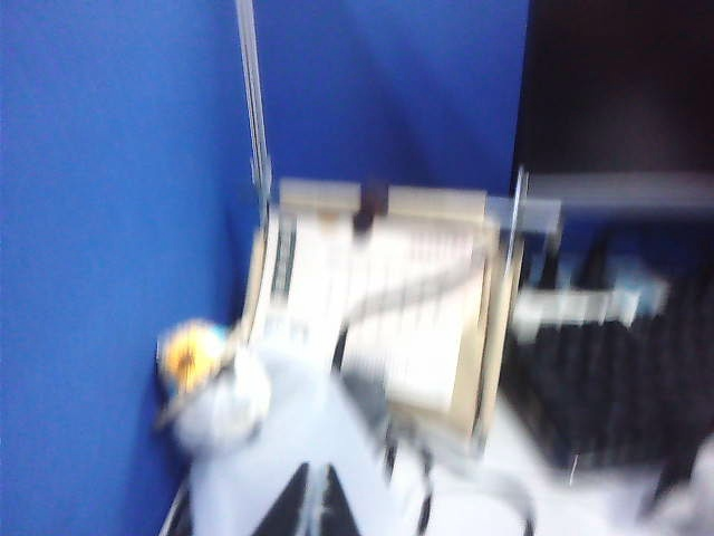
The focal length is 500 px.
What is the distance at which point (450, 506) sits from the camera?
1.013 feet

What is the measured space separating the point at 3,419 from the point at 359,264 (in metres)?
0.24

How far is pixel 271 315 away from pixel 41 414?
211 millimetres

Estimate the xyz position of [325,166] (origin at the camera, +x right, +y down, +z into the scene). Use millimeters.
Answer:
(-44, -110, 542)

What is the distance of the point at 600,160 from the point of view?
15.34 inches

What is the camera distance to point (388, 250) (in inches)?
14.41

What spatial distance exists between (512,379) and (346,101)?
0.31m

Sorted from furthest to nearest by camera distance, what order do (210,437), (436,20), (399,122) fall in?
(399,122)
(436,20)
(210,437)

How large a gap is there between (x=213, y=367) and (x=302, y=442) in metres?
0.06

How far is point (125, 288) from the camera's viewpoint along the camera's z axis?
9.86 inches

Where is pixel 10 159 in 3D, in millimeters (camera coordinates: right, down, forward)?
(-119, -37, 169)

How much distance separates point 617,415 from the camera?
1.098 ft

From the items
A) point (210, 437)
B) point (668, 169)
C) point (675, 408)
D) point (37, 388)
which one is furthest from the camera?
point (668, 169)

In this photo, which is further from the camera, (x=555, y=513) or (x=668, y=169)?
(x=668, y=169)

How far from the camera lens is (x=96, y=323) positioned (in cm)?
22.3

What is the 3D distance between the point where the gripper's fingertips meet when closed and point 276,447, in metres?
0.20

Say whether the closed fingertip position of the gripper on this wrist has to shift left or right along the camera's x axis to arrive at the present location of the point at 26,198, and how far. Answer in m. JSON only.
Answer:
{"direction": "left", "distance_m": 0.109}

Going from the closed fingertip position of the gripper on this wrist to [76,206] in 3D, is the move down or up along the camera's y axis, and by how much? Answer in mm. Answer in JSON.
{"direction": "up", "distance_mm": 64}

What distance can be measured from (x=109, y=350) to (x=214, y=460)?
85 mm

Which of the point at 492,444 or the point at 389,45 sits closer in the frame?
the point at 492,444

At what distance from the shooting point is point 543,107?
0.38 metres

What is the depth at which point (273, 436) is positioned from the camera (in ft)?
0.95

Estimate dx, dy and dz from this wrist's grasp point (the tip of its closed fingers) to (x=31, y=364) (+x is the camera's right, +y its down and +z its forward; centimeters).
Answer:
(-10.9, -0.4, 8.5)

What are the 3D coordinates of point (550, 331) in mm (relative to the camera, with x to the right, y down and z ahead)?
(152, 51, 419)

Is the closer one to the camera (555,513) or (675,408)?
(555,513)

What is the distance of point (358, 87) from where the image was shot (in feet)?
1.67

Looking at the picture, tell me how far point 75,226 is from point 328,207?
0.20m
